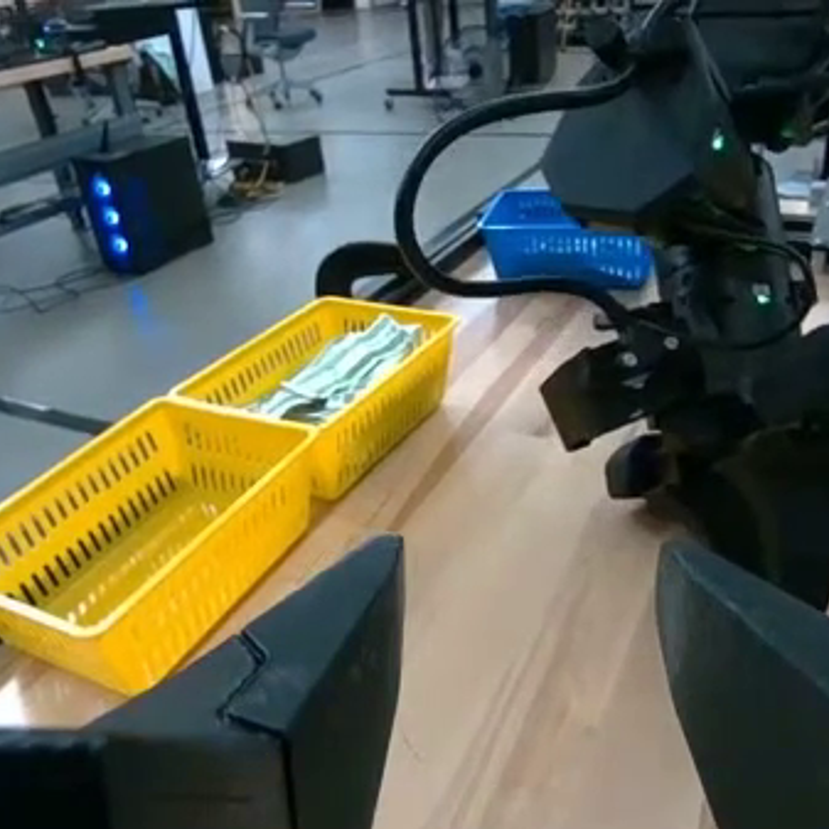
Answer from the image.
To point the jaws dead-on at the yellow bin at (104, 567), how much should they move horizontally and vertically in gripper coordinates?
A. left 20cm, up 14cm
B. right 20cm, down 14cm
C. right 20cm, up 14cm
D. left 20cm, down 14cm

D.

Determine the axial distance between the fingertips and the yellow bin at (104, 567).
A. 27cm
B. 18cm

A.

